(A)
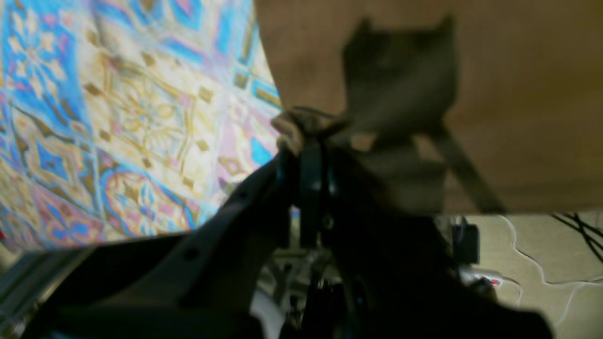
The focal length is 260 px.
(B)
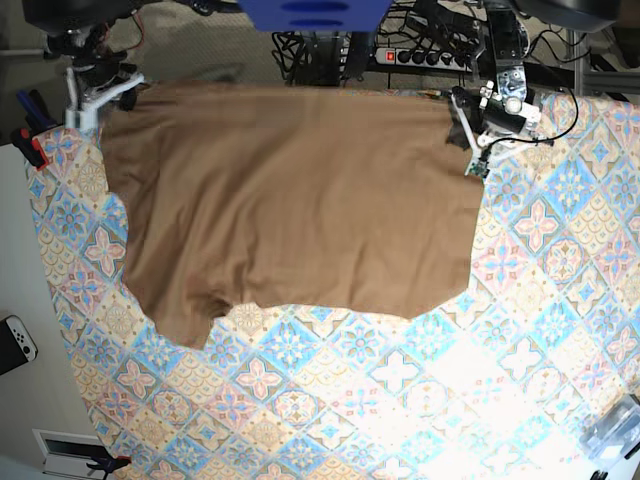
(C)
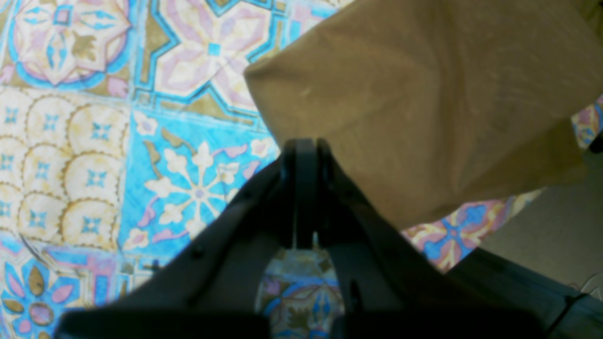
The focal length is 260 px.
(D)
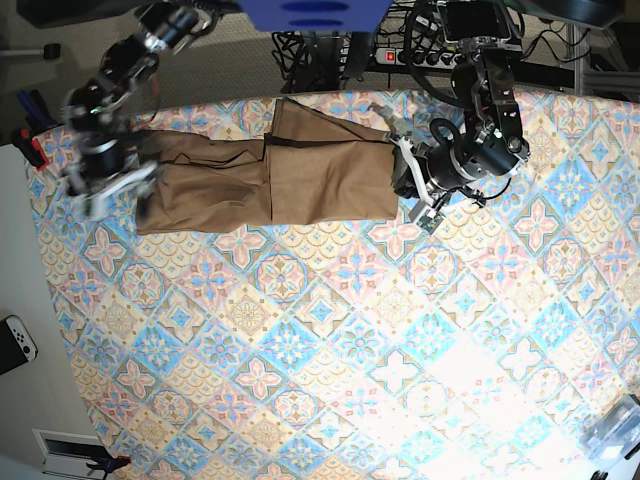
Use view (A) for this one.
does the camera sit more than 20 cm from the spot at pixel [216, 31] No
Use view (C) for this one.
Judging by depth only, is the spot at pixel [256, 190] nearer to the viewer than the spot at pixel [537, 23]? Yes
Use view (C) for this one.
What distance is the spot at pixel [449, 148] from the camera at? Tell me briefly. The camera is 17.1 cm from the spot at pixel [449, 148].
